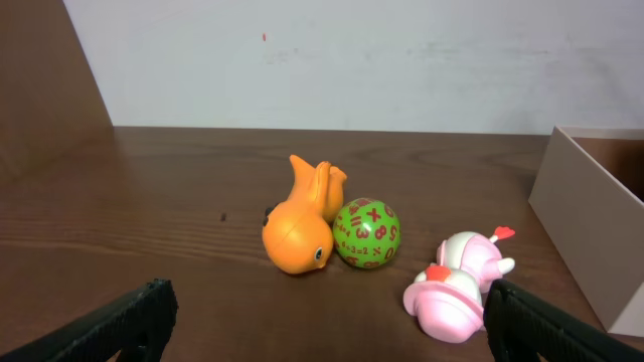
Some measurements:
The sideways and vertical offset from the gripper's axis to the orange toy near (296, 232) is 25 millimeters to the left and 99 millimeters down.
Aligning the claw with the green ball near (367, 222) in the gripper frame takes 39 millimeters to the right and 92 millimeters down.
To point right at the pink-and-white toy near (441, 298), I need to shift 88 millimeters to the right and 114 millimeters down.
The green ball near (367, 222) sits 204 millimeters from the gripper's fingertips.
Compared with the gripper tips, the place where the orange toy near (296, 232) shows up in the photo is higher.
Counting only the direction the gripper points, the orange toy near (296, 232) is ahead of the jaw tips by 173 millimeters.
